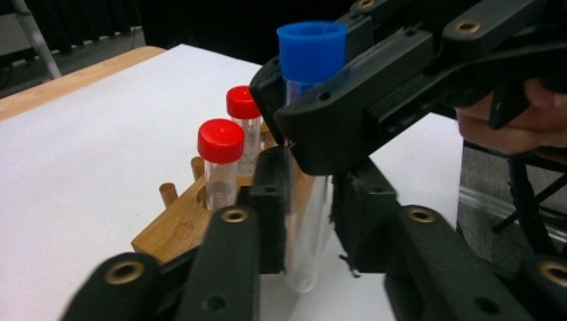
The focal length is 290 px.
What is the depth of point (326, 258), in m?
0.233
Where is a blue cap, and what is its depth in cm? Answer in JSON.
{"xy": [324, 36], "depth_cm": 6.1}
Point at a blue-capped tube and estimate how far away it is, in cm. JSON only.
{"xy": [308, 60], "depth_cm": 6.3}
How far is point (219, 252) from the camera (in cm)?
6.1
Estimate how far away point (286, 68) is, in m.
0.066
